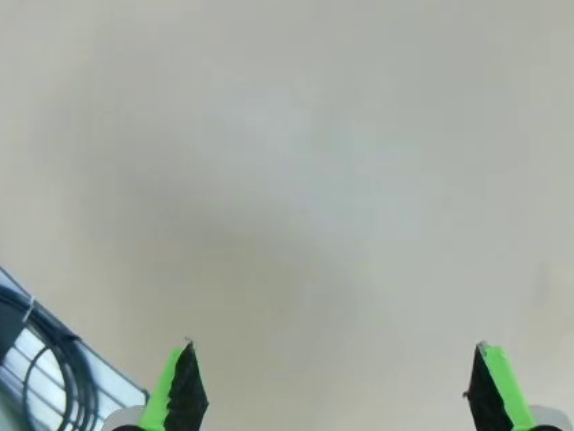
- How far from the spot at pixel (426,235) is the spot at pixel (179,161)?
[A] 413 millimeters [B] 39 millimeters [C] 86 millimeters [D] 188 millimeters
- [D]
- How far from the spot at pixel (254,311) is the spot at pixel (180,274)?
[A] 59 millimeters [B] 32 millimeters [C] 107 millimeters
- [A]
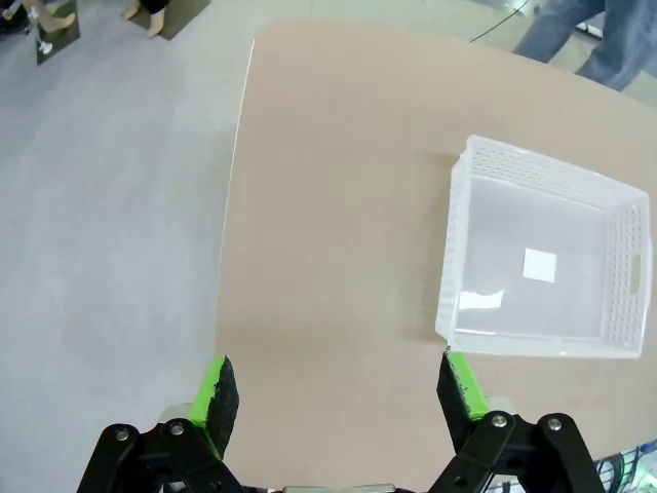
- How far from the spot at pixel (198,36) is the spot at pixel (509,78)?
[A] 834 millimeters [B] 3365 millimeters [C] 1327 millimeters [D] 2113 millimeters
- [C]
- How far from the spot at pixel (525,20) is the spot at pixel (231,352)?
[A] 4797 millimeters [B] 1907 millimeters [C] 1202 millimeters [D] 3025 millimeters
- [B]
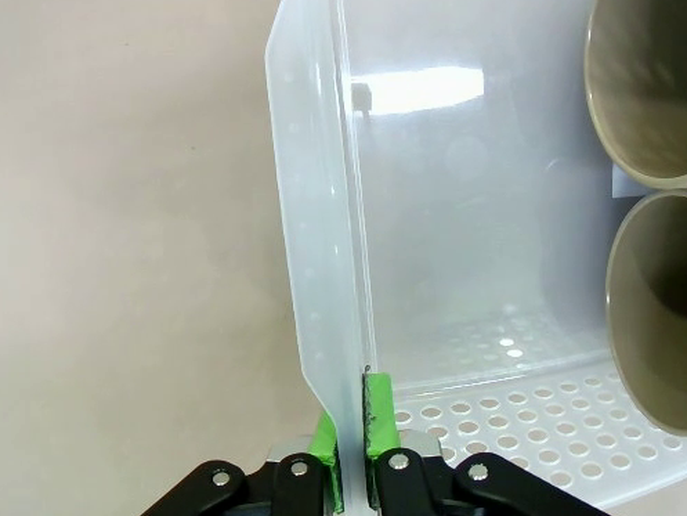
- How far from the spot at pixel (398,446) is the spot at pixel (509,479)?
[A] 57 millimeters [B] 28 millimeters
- [B]
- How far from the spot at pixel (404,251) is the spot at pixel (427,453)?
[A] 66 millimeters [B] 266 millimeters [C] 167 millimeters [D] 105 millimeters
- [D]
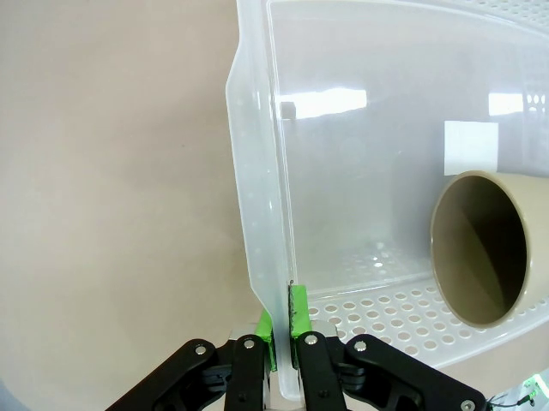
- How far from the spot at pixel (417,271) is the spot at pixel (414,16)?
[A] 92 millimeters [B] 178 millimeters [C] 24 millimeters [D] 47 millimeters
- [B]
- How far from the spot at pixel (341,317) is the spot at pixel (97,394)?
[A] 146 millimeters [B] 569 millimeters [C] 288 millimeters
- [C]
